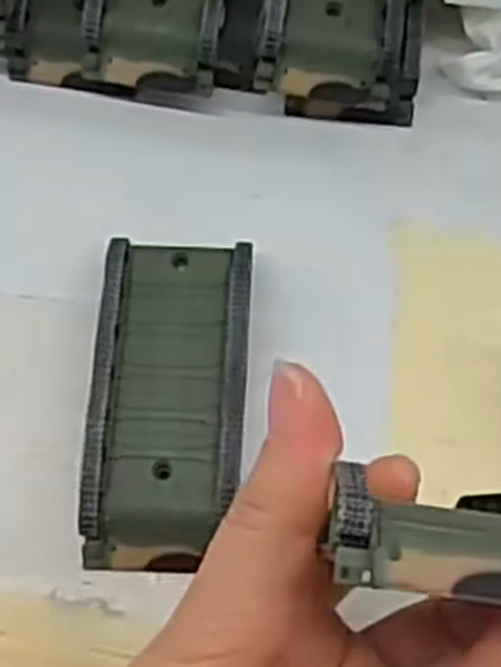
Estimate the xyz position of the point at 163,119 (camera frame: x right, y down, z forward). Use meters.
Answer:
(-0.029, -0.072, 0.345)

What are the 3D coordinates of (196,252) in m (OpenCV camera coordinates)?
(-0.016, -0.025, 0.317)

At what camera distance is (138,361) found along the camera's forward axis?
11.86 inches

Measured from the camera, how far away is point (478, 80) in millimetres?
338

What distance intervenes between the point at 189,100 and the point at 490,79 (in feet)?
0.330

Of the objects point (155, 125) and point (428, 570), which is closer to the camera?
point (428, 570)

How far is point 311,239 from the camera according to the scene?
0.327m

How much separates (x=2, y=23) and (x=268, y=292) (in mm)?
124

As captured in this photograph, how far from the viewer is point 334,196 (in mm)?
334

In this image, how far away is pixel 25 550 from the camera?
11.54 inches

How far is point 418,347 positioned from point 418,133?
7.8 centimetres

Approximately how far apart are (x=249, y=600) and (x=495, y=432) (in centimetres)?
13.6

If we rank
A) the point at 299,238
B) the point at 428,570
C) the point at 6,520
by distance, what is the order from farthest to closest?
the point at 299,238, the point at 6,520, the point at 428,570

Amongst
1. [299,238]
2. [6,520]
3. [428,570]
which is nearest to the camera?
[428,570]

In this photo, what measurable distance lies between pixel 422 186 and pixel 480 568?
0.642ft

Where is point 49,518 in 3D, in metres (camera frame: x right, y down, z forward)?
(-0.058, 0.053, 0.297)

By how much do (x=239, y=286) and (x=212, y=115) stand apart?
2.88 inches

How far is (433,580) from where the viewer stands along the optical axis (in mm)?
157

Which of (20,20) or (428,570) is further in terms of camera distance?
(20,20)

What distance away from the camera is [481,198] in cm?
33.3

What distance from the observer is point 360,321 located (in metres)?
0.315

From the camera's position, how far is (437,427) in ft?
0.983
